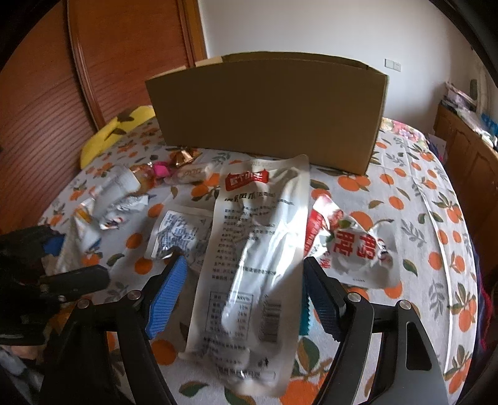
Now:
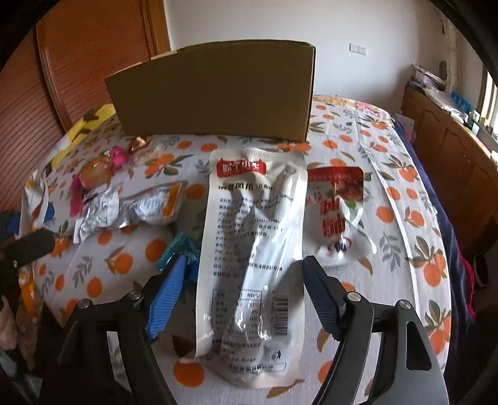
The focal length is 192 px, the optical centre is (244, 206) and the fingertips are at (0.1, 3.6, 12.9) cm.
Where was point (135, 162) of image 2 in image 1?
[179, 178]
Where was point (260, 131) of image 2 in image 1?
[317, 159]
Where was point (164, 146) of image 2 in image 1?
[213, 165]
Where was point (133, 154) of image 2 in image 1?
[177, 170]
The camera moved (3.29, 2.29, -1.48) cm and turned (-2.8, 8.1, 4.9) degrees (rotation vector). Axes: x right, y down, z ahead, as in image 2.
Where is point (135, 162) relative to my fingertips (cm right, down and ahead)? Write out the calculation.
In image 1: (179, 178)
Lens distortion: too large to triangulate
Estimated depth: about 21.2 cm
Right of the camera: about -13.9 cm
Down from the camera: about -5.6 cm
From the fingertips = (right, down, depth) - fingertips = (-13.9, -5.6, 21.2) - (0.1, 3.6, 12.9) = (-14.0, -9.2, 8.3) cm
If I closed now, would that point be between the fingertips? no
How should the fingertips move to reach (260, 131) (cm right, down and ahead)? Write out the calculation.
In image 1: (317, 159)
Lens distortion: too large to triangulate
Estimated depth: about 22.7 cm
Right of the camera: about 2.0 cm
Down from the camera: about -9.4 cm
From the fingertips = (right, down, depth) - fingertips = (2.0, -9.4, 22.7) - (0.1, 3.6, 12.9) = (1.9, -13.0, 9.8) cm
If I closed now, would that point be between the fingertips? no
